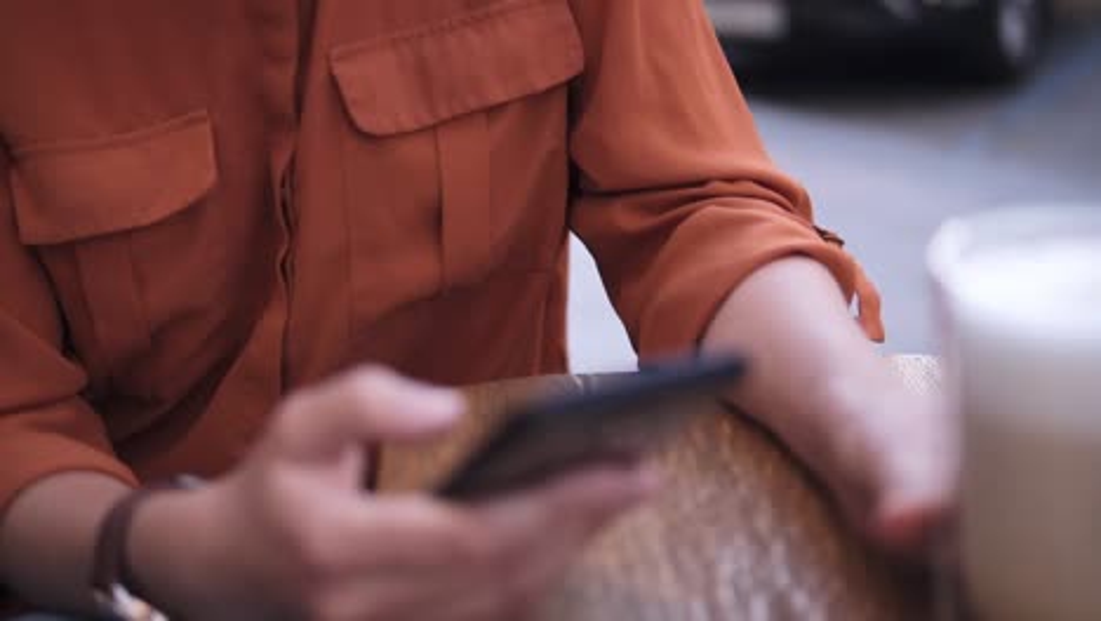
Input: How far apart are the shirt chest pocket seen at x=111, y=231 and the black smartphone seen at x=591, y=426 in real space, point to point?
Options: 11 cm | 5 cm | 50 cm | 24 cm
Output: 50 cm
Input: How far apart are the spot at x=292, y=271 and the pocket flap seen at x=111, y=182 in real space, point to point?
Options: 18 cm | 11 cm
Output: 11 cm
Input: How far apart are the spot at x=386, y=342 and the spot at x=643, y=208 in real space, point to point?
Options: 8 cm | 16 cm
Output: 16 cm
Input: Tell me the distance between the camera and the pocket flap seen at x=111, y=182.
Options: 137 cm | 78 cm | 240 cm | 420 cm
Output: 137 cm
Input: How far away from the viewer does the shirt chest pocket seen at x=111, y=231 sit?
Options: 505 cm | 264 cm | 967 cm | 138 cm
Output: 138 cm
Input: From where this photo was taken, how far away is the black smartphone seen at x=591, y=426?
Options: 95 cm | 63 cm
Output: 95 cm
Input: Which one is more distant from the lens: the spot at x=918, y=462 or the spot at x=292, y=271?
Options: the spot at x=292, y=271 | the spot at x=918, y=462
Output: the spot at x=292, y=271
